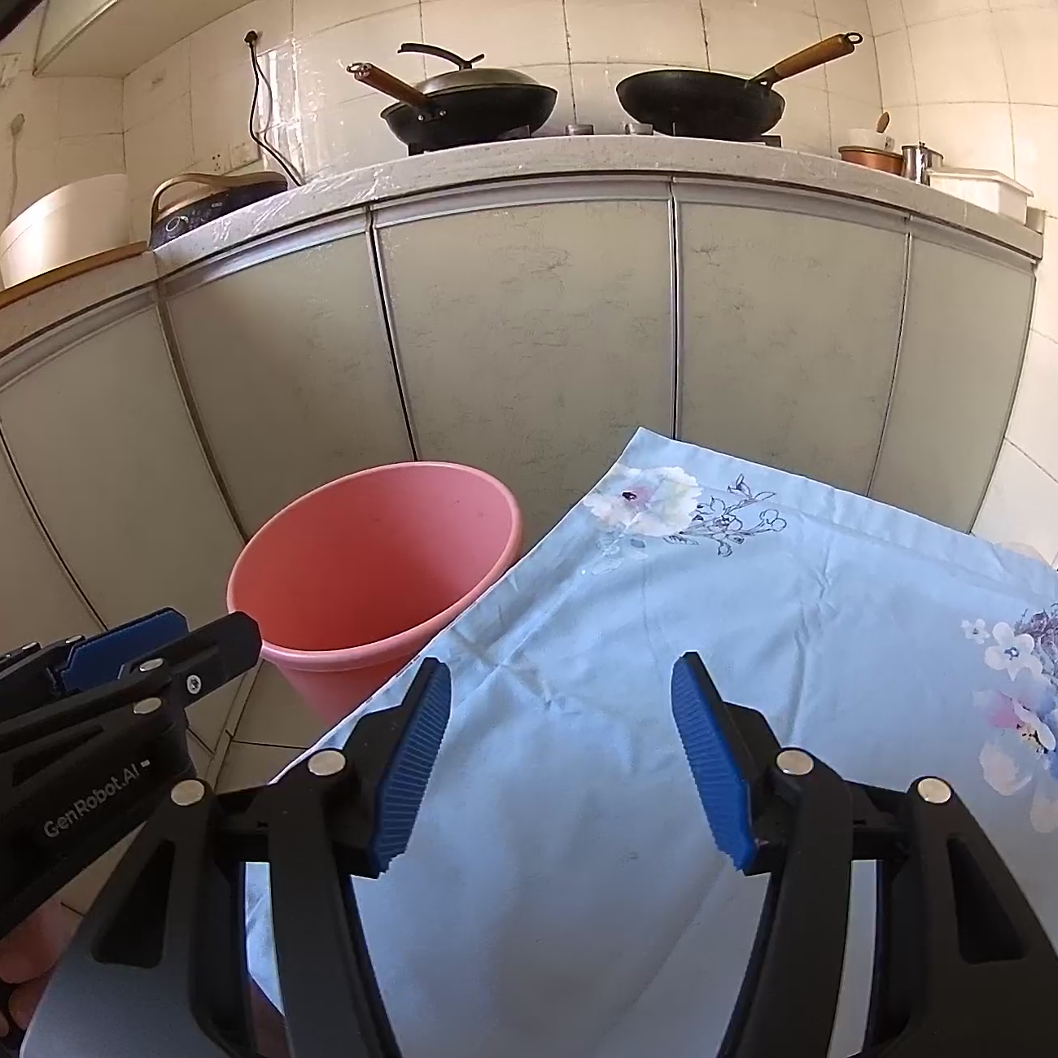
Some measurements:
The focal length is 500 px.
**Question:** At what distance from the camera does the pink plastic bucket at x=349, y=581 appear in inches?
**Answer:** 17.1in

